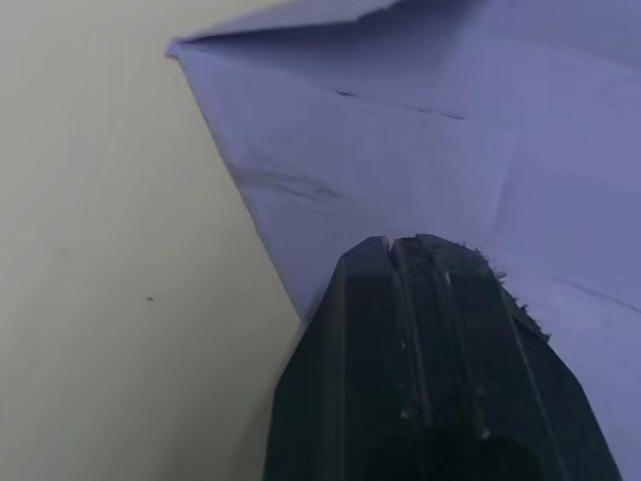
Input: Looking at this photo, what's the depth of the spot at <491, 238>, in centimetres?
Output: Around 10.2 centimetres.
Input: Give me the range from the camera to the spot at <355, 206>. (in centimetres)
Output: Around 10.4 centimetres.
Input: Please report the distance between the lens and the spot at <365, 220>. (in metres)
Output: Around 0.103 metres.
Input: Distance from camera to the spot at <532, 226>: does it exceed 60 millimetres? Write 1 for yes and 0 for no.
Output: 1
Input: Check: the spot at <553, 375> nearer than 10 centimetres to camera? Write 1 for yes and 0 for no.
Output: 1
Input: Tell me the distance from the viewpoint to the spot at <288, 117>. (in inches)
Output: Around 4.5 inches.
